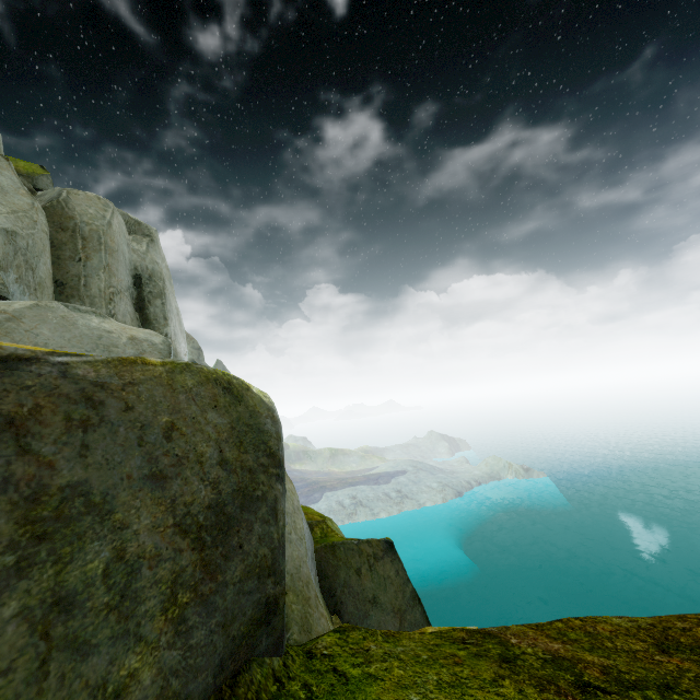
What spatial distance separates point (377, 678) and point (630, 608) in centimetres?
5618

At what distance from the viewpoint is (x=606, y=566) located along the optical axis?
47469 millimetres

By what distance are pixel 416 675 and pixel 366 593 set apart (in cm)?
1205

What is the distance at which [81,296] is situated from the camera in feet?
30.2

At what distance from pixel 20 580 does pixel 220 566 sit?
1.68 feet

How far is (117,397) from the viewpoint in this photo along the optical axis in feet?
3.66

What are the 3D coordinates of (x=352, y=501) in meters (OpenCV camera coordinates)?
(0.41, 22.71, 52.47)

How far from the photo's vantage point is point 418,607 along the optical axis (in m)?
12.2

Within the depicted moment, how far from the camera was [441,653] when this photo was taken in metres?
1.49

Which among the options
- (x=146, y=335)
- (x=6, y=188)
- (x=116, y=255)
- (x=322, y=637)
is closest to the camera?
(x=322, y=637)

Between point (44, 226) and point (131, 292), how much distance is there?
14.1 ft

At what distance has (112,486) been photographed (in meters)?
1.00

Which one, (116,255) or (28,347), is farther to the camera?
(116,255)

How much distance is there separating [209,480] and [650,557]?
66603 millimetres

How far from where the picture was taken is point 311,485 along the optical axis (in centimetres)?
5969

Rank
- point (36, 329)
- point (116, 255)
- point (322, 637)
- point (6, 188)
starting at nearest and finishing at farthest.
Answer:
point (322, 637), point (36, 329), point (6, 188), point (116, 255)

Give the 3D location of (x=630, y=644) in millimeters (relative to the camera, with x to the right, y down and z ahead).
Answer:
(1335, 1403, 1666)

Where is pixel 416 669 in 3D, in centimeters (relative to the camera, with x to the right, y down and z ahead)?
(25, 121, 133)

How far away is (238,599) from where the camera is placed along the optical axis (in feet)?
3.70

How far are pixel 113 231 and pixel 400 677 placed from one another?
12.6 metres

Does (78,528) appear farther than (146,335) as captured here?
No

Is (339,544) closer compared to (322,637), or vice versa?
(322,637)

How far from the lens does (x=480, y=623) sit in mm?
36312
